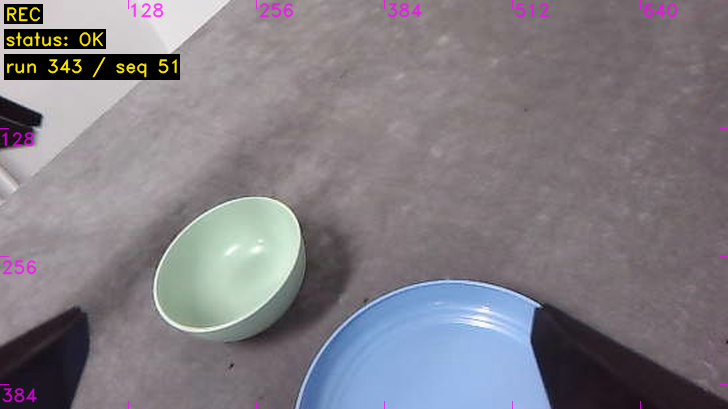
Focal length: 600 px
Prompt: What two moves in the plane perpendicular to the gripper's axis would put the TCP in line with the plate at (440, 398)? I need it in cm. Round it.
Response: right 9, then down 21

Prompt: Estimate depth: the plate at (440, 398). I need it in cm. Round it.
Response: 41

